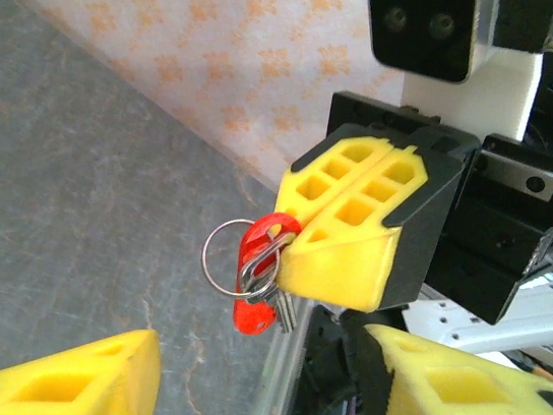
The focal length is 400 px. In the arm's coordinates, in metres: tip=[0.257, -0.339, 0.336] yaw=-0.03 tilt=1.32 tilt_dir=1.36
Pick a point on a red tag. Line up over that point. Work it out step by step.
Red tag: pixel (255, 315)
Going straight down, the gripper lands: below the picture
Offset right in the picture: about 0.016 m
Offset up in the picture: about 0.027 m
Picture right, in the arm's axes = (cos(yaw), sin(yaw)) = (cos(-0.03), sin(-0.03)) = (1.000, -0.030)
Picture up, in the arm's axes = (-sin(yaw), cos(yaw)) = (0.030, 1.000)
Move = offset right * picture right + offset up * picture up = 0.016 * (1.000, -0.030) + 0.027 * (0.030, 1.000) = (0.017, 0.027) m
New position = tip + move = (0.257, -0.339) + (0.017, 0.027) = (0.274, -0.312) m
Distance to move = sqrt(0.017^2 + 0.027^2) = 0.032 m
Already lined up (within 0.02 m)? 0.032 >= 0.02, so no
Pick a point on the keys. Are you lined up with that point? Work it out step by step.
Keys: pixel (281, 310)
Going straight down, the gripper lands: below the picture
Offset right in the picture: about 0.025 m
Offset up in the picture: about 0.030 m
Picture right, in the arm's axes = (cos(yaw), sin(yaw)) = (cos(-0.03), sin(-0.03)) = (1.000, -0.030)
Picture up, in the arm's axes = (-sin(yaw), cos(yaw)) = (0.030, 1.000)
Move = offset right * picture right + offset up * picture up = 0.025 * (1.000, -0.030) + 0.030 * (0.030, 1.000) = (0.026, 0.029) m
New position = tip + move = (0.257, -0.339) + (0.026, 0.029) = (0.283, -0.310) m
Distance to move = sqrt(0.026^2 + 0.029^2) = 0.039 m
Lined up (within 0.02 m)? 0.039 >= 0.02, so no
